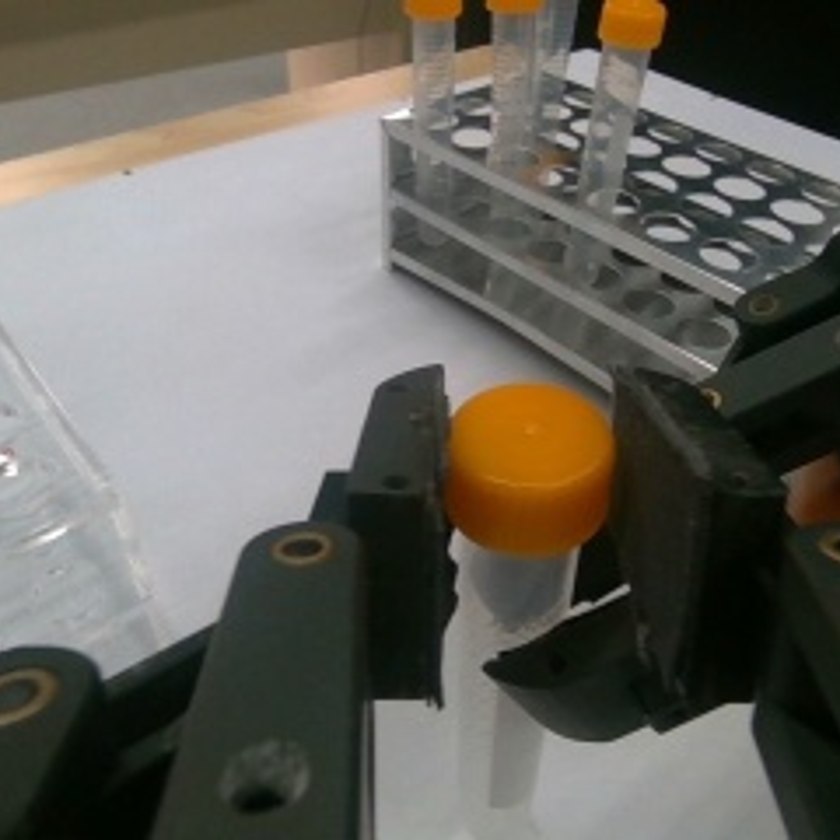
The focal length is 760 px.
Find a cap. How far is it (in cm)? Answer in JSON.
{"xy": [530, 456], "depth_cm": 9.5}
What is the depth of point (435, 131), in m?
0.310
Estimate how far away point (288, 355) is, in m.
0.314
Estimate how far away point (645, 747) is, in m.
0.198
